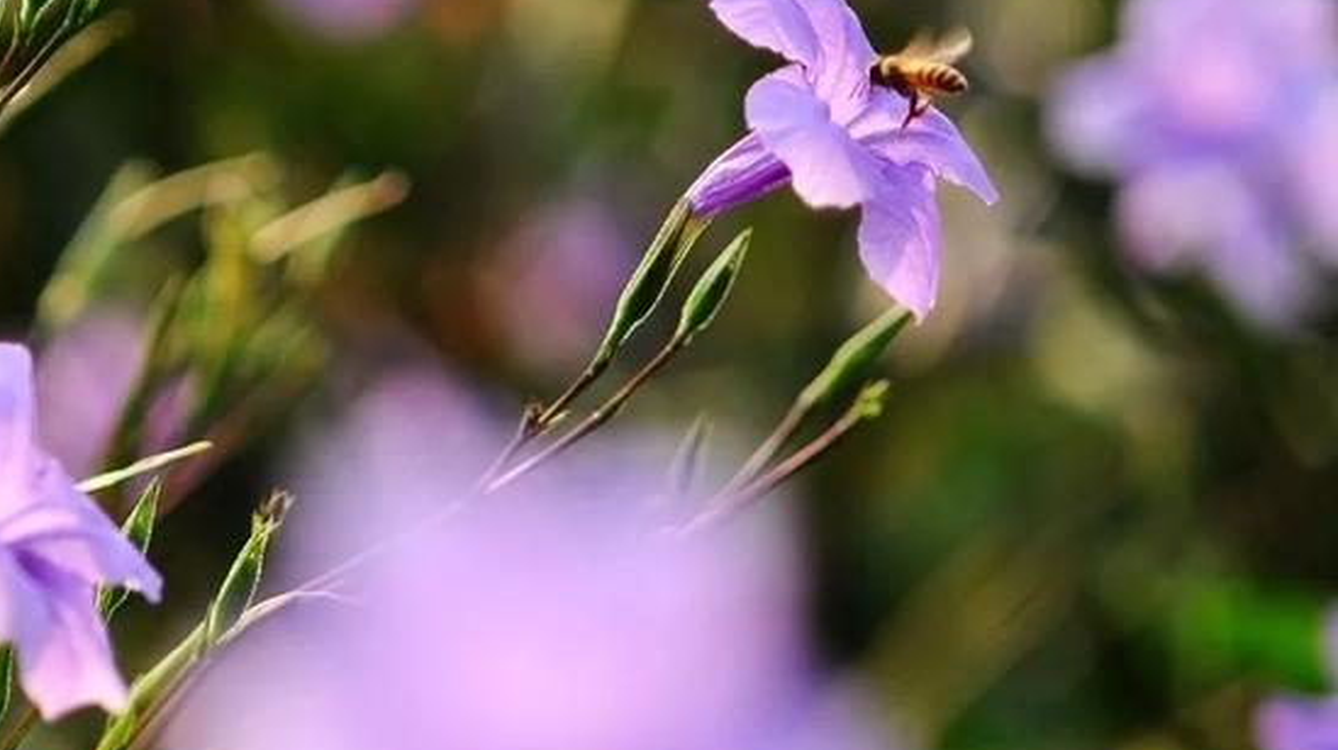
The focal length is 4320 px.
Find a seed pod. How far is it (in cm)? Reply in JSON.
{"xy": [712, 288], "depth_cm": 46.0}
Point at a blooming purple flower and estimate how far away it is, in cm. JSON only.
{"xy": [829, 118], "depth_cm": 45.6}
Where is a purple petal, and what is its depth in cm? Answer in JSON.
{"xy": [824, 20], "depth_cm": 46.9}
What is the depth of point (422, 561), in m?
0.40
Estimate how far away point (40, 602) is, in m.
0.41
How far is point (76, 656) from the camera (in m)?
0.41
